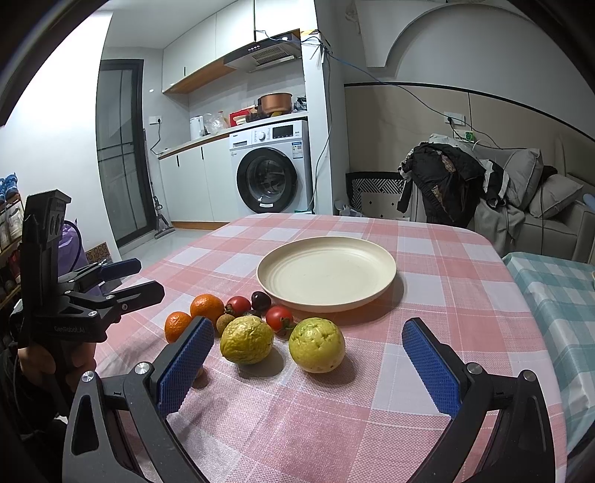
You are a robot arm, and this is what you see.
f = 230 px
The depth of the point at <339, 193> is 156.3 centimetres.
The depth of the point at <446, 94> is 115.6 centimetres.
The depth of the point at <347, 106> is 150.6 centimetres.
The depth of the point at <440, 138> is 99.7 centimetres.
